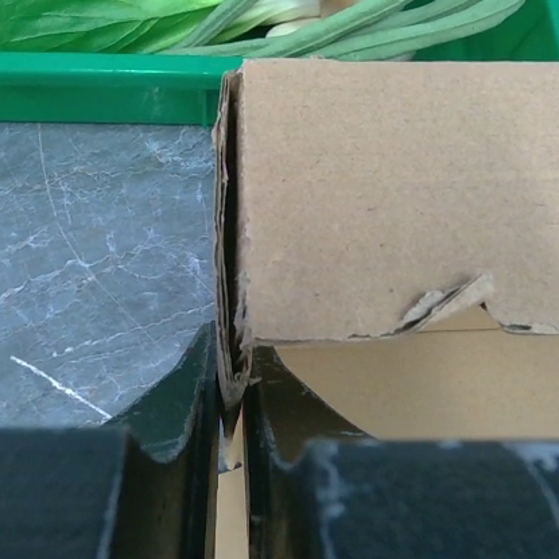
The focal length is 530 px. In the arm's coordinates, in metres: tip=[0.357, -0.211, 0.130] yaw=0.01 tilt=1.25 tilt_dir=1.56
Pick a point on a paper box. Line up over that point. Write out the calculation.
Paper box: pixel (439, 232)
Going straight down, the gripper lands at: (231, 339)
Error right in the picture ≈ 0.031 m
Error up in the picture ≈ 0.000 m
Picture right, in the arm's axes = (cos(yaw), sin(yaw)) = (cos(0.01), sin(0.01)) = (1.000, 0.010)
Picture up, in the arm's axes = (-sin(yaw), cos(yaw)) = (-0.010, 1.000)
Move = error right × picture right + error up × picture up = 0.031 × (1.000, 0.010) + 0.000 × (-0.010, 1.000) = (0.031, 0.000) m
New position = tip + move = (0.357, -0.211) + (0.031, 0.000) = (0.388, -0.211) m
Distance to move = √(0.031² + 0.000²) = 0.031 m
Already lined up (within 0.02 m)? 0.031 ≥ 0.02, so no
